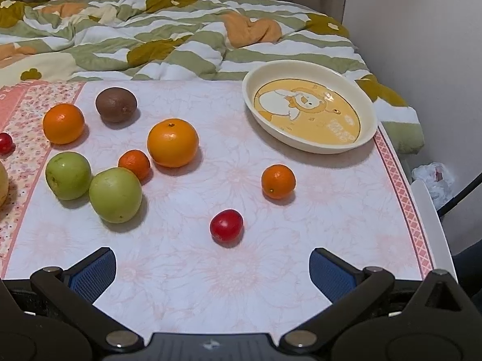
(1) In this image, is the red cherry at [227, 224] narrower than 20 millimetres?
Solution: No.
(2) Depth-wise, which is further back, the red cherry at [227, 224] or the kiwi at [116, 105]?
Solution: The kiwi.
